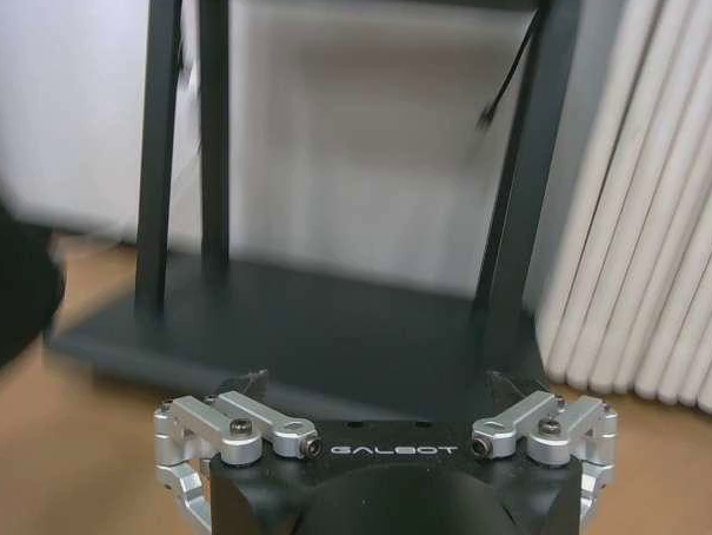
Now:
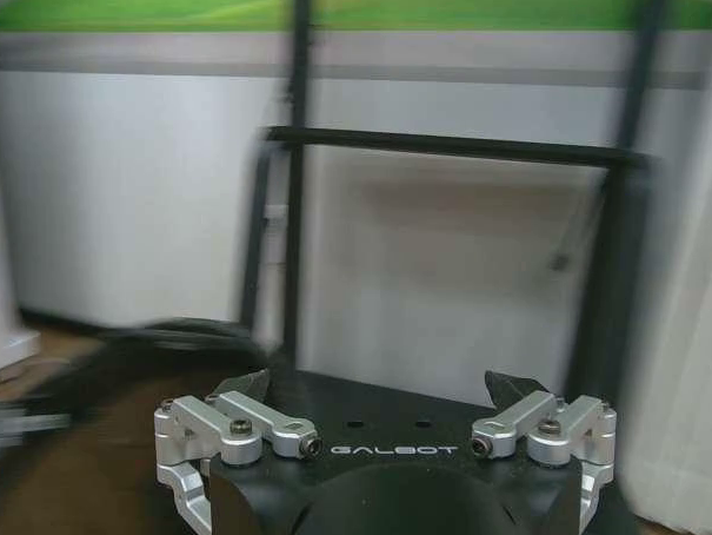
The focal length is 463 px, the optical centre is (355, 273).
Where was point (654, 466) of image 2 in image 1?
[562, 324]
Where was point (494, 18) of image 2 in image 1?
out of view
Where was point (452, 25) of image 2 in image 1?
out of view
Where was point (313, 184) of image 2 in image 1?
[238, 44]
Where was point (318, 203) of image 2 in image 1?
[243, 66]
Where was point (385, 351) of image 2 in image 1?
[315, 229]
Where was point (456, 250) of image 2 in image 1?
[386, 118]
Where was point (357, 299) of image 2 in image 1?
[286, 174]
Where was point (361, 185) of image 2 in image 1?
[289, 45]
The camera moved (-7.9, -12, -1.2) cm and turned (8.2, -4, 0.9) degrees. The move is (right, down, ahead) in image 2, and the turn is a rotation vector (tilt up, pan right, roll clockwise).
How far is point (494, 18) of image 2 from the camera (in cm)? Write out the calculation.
Match in image 1: out of view, so can't triangulate
Estimated depth ≈ 77.7 cm
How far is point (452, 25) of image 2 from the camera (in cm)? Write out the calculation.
Match in image 1: out of view, so can't triangulate
Estimated depth ≈ 80.0 cm
